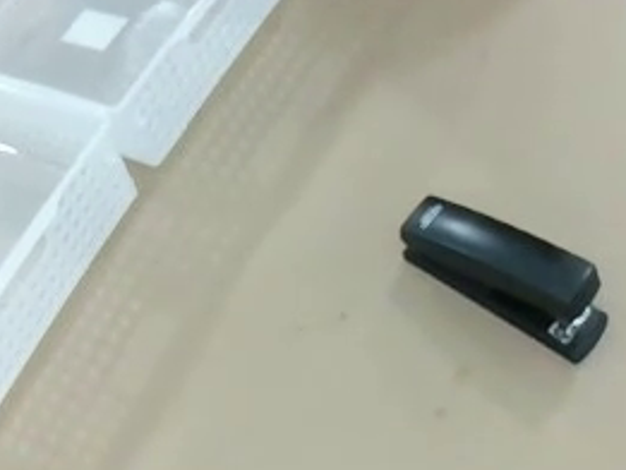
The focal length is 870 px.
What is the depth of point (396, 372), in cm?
46.8
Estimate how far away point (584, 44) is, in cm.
54.1
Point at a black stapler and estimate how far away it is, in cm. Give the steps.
Pixel: (514, 274)
Edges: (415, 210), (603, 325)
Size in the image = √((603 − 415)² + (325 − 210)²) = 220 px
Physical size ≈ 11.7 cm
Distance = focal length × physical size / size in the image = 870 × 11.7 / 220 = 46.3 cm
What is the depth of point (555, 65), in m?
0.537
